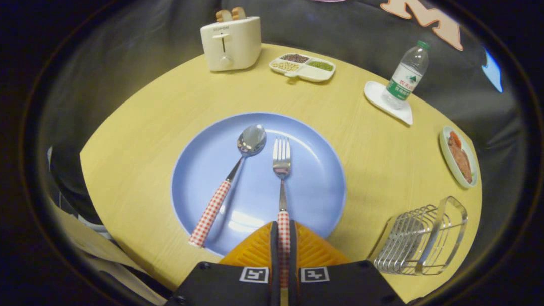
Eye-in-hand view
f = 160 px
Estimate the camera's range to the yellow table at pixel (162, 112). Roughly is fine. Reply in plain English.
About 302mm.
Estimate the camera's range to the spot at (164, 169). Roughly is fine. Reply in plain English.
About 224mm.
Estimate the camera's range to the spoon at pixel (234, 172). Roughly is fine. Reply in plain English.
About 202mm.
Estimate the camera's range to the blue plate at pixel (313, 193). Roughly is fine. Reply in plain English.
About 190mm.
